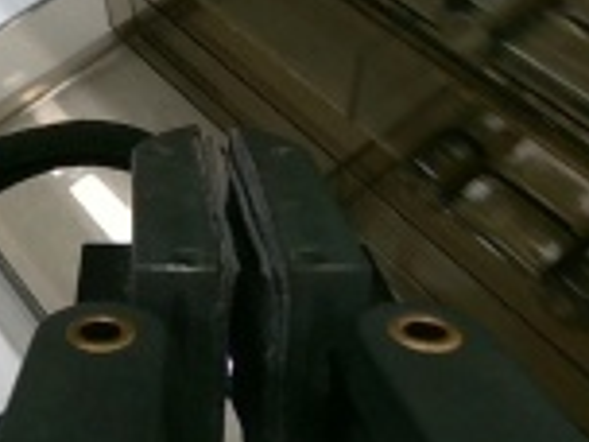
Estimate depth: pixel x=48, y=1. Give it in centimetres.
18.4 cm
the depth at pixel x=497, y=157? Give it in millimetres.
132 mm
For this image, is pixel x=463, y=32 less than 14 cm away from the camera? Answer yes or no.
yes
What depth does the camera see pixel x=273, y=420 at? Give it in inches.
3.1 in
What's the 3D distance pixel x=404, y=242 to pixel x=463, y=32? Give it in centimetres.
7.4 cm
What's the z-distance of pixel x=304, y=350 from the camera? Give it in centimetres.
7.7 cm
